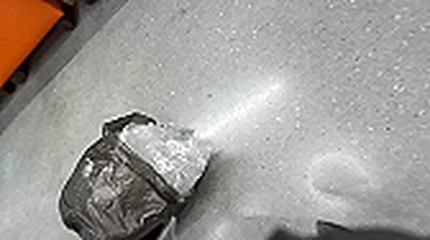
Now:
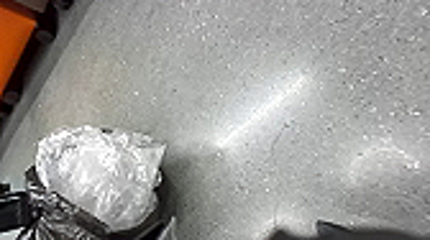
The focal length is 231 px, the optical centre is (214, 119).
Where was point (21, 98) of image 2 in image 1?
[28, 79]
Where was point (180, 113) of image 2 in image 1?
[215, 113]
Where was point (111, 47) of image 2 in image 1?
[146, 50]
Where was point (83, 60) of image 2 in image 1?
[112, 55]
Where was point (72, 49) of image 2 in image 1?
[98, 44]
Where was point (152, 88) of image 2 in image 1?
[188, 90]
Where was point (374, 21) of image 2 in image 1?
[355, 73]
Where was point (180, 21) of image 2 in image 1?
[216, 42]
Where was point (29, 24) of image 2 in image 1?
[56, 13]
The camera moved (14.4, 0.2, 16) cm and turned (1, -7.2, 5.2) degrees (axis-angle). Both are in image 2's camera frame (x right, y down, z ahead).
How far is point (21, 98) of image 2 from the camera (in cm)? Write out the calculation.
In image 1: (28, 79)
Lens distortion: small
Without the rotation = (28, 79) rotated by (-1, 7.2, -5.2) degrees = (70, 101)
Parallax in x = 70 - 21 = 49 px
Pixels from centre = 70 - 214 = -144 px
Depth = (focal length * move right - pixels from centre * move ahead) / parallax = (231 * 14.4 - (-144) * 16) / 49 = (3326.4 - (-2304)) / 49 = 5630.4 / 49 = 114.9 cm
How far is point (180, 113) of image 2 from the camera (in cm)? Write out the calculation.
In image 1: (215, 113)
Lens distortion: small
Without the rotation = (215, 113) rotated by (-1, 7.2, -5.2) degrees = (244, 116)
Parallax in x = 244 - 180 = 64 px
Pixels from centre = 244 - 214 = 30 px
Depth = (focal length * move right - pixels from centre * move ahead) / parallax = (231 * 14.4 - 30 * 16) / 64 = (3326.4 - 480) / 64 = 2846.4 / 64 = 44.5 cm
